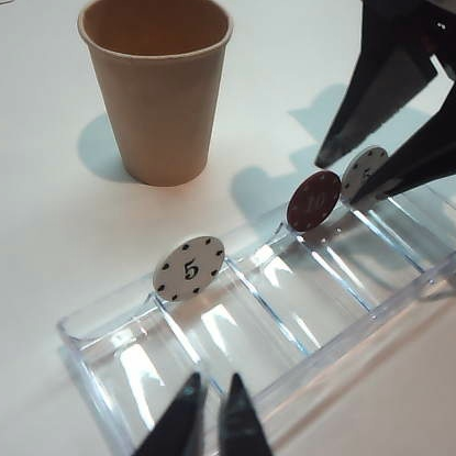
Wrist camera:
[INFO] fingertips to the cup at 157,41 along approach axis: 0.23 m.
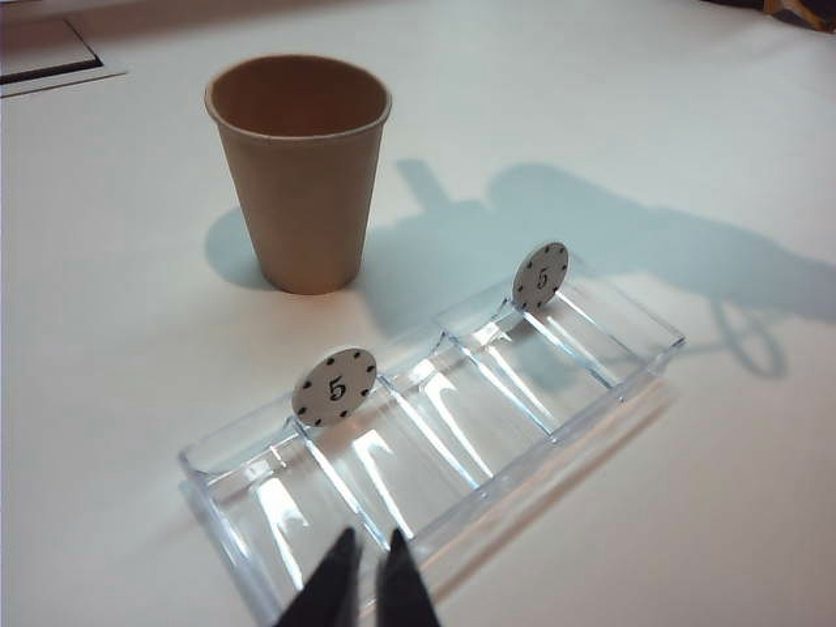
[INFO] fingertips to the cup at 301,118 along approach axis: 0.23 m.
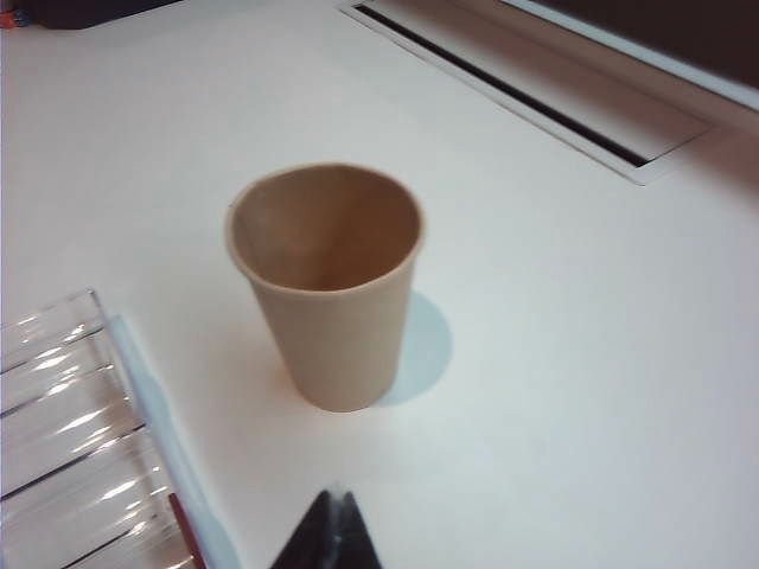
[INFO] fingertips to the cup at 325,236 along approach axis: 0.15 m.
